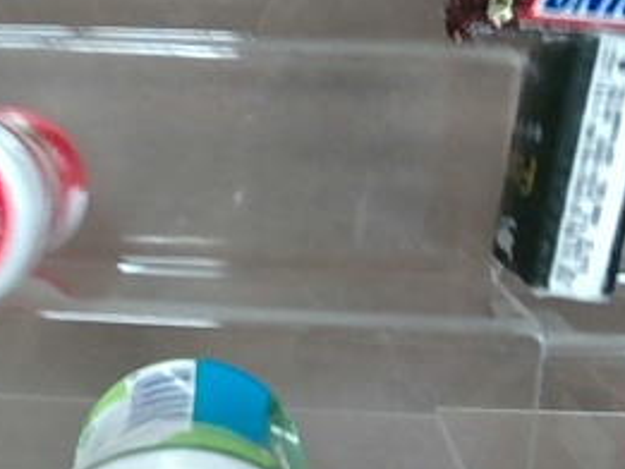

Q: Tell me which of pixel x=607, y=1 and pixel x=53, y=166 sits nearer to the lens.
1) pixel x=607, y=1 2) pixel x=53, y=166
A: 2
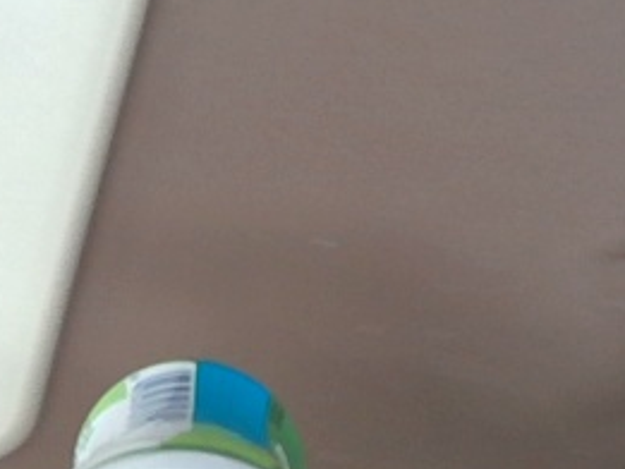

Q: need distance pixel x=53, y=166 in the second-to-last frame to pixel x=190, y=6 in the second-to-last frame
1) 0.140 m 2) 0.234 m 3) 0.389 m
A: 1
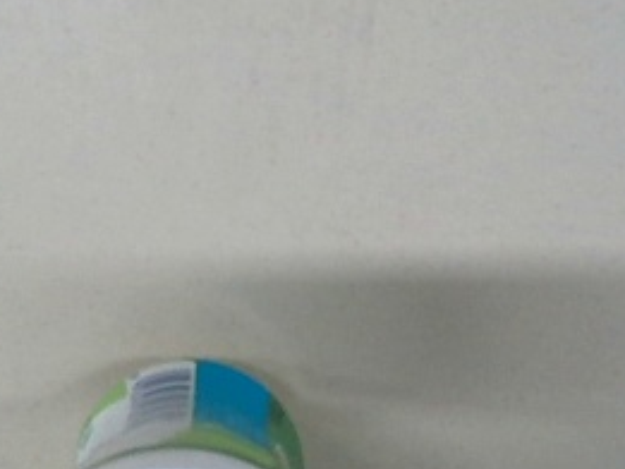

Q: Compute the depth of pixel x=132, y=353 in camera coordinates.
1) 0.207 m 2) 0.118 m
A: 1
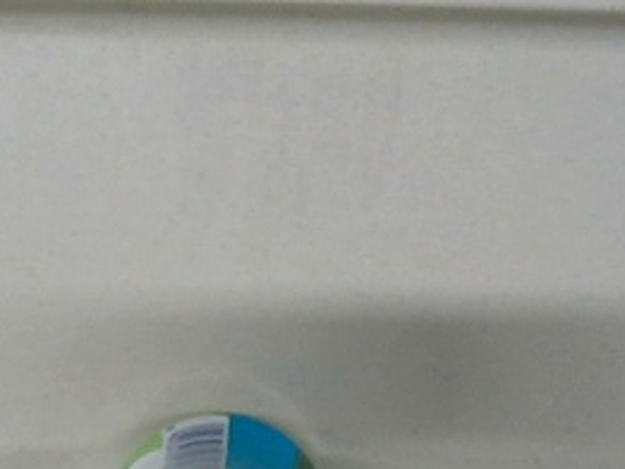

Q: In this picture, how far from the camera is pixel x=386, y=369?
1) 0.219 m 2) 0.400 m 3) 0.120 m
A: 1
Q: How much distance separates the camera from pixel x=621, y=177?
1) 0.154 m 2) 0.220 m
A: 2
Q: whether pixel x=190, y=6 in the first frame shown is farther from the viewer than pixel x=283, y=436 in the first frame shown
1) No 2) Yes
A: 2
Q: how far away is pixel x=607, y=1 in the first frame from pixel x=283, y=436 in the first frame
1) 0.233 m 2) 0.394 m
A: 1
